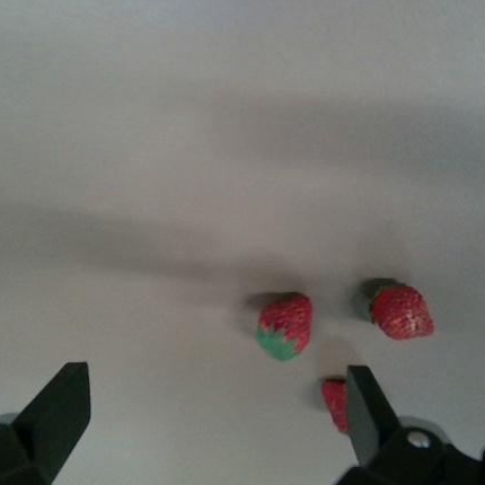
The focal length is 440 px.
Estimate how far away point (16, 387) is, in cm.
29.3
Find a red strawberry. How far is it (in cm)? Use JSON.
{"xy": [284, 320], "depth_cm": 24.0}
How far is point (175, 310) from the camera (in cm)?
26.9
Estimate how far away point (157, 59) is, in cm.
21.5
